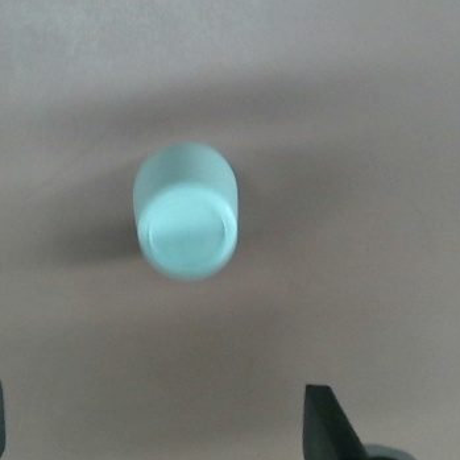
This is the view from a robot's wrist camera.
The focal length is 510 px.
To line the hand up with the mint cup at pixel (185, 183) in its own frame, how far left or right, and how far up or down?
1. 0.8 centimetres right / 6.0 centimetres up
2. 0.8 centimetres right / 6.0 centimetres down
1
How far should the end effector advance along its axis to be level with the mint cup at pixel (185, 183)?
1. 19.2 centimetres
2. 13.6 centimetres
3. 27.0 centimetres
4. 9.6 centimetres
2
